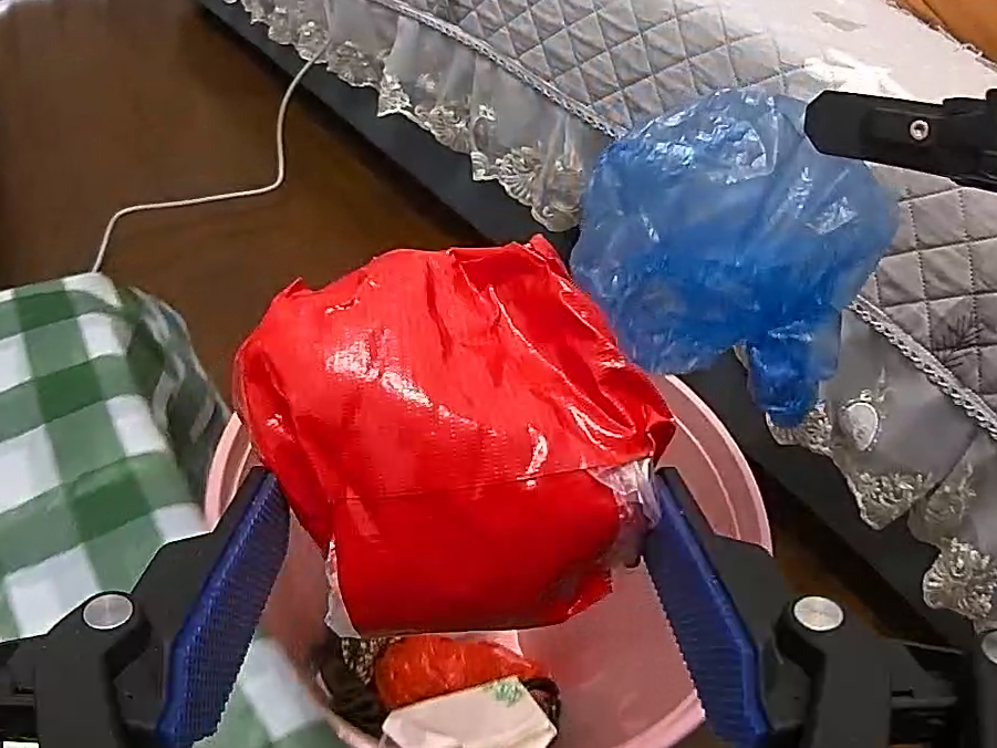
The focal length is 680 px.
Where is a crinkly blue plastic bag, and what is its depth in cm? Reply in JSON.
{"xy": [722, 236], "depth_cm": 17.1}
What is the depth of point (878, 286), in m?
0.421
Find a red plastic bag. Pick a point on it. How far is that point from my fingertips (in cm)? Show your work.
Where the fingertips would meet: at (467, 483), depth: about 13.1 cm
Red plastic bag: at (452, 415), depth: about 10.3 cm
Ahead = object depth - fingertip depth = 10.3 - 13.1 = -2.8 cm
Right of the fingertips: about -0.2 cm
Down from the fingertips: about -1.8 cm
Distance = sqrt(ahead^2 + right^2 + down^2) = sqrt((-2.8)^2 + (-0.2)^2 + (-1.8)^2) = 3.3 cm
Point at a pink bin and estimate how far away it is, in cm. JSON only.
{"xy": [618, 669], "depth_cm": 37.3}
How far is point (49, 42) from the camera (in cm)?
128.1
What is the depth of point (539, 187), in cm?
66.4
